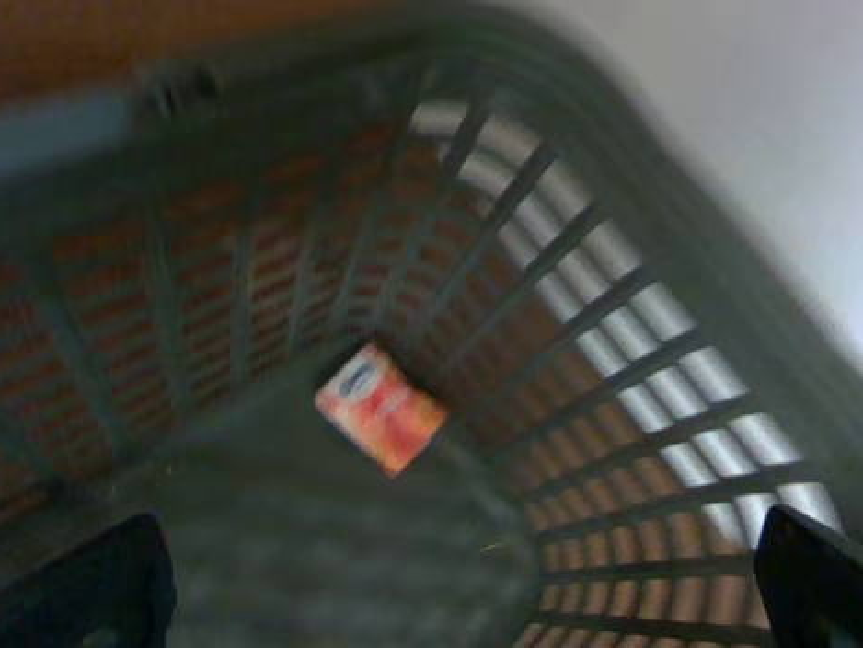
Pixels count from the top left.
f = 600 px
Still short of the basket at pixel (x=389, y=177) after the jaws advance 9 centimetres straight ahead? (Y/N)
=> Y
Is the basket right of the gripper or left of it? Reply in plain English.
=> With respect to the fingers, the basket is located on the left.
